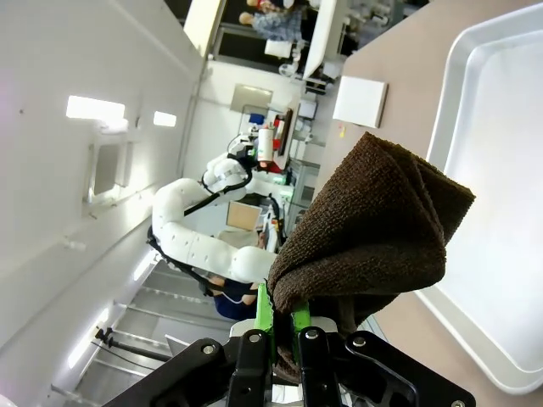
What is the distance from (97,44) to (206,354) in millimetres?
2927

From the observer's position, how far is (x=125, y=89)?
9.643ft

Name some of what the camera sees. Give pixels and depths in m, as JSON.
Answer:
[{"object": "bunched brown cloth", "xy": [373, 220], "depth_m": 0.114}]

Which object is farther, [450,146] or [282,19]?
[282,19]

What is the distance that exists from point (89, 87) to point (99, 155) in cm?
72.6

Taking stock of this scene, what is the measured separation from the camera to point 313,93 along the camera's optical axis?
5770 millimetres

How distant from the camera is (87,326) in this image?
2.837m

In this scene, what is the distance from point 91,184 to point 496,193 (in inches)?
122.11

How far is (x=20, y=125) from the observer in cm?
148.4

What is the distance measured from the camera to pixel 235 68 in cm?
567.6

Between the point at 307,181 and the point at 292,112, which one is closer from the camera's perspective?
the point at 292,112

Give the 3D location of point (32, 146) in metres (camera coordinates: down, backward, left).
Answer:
(-0.445, -1.665, 1.660)

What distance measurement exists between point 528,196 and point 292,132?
2.279 meters

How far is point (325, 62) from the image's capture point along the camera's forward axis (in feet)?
5.396

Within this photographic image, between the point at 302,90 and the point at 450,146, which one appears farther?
the point at 302,90

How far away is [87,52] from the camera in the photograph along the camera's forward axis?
2.026 meters

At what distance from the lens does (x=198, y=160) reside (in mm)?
5948

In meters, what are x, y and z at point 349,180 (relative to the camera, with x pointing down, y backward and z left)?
(-0.011, -0.115, -0.030)
